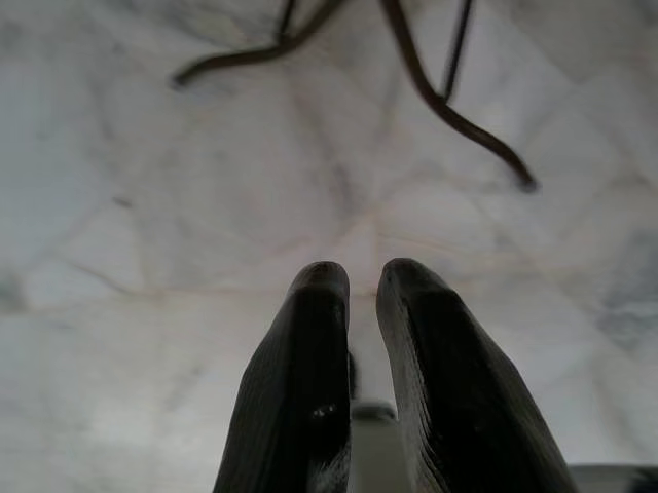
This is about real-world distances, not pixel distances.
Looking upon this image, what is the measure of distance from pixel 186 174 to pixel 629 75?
0.89 m

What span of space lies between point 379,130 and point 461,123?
0.20m

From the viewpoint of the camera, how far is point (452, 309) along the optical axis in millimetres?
71

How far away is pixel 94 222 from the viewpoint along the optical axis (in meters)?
0.79

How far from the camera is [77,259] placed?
77.2cm

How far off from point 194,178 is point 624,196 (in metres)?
0.81

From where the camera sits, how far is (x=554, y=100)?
82.0 centimetres

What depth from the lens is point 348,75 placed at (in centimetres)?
83.3

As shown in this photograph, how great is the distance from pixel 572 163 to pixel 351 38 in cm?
49.5

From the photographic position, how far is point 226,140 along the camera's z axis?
811 millimetres

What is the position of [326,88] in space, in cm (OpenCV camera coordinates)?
(-1.0, -31.0, 82.9)

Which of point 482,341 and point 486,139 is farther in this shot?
point 486,139

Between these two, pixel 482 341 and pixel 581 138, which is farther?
pixel 581 138

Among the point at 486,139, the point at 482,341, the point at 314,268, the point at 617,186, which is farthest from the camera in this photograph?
the point at 617,186

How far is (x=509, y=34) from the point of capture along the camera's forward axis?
0.84m

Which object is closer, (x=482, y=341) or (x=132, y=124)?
(x=482, y=341)

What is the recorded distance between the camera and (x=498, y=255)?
75.6 centimetres

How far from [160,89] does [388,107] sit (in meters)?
0.45

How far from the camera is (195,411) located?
67.2cm

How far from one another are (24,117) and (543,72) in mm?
1019

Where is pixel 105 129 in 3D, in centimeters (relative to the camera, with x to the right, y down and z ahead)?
(-43.7, -22.6, 81.4)

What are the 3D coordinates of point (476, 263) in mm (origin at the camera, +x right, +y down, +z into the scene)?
(256, 30, 745)

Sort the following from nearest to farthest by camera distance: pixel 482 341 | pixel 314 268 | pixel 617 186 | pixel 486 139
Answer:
pixel 482 341 < pixel 314 268 < pixel 486 139 < pixel 617 186
